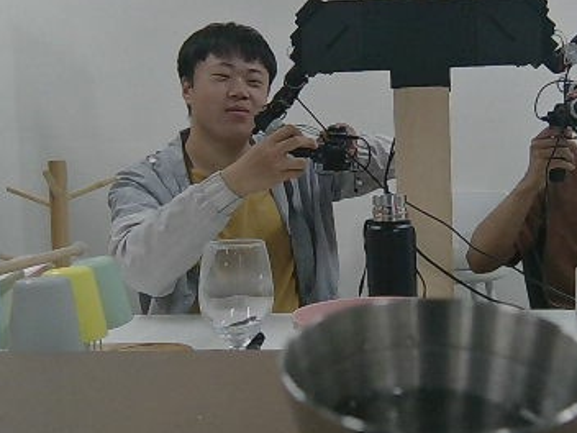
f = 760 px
<question>Which one is more in the foreground, the surface at [302, 243] or the surface at [322, 36]?
Options: the surface at [322, 36] | the surface at [302, 243]</question>
<answer>the surface at [322, 36]</answer>
<question>Is the surface at [461, 309] more in the foreground than the surface at [436, 150]?
Options: Yes | No</question>
<answer>Yes</answer>
<question>Give the depth of the surface at [394, 54] relative to the camera.
Options: 0.89 meters | 1.26 meters</question>
<answer>1.26 meters</answer>
<question>Out of the surface at [217, 186] and the surface at [207, 376], which is closer in?
Options: the surface at [217, 186] | the surface at [207, 376]</question>
<answer>the surface at [207, 376]</answer>
<question>Could you tell me how far apart the surface at [322, 36] and the surface at [207, 376] really are?
Options: 3.18 meters | 1.59 meters | 0.79 meters</question>
<answer>0.79 meters</answer>
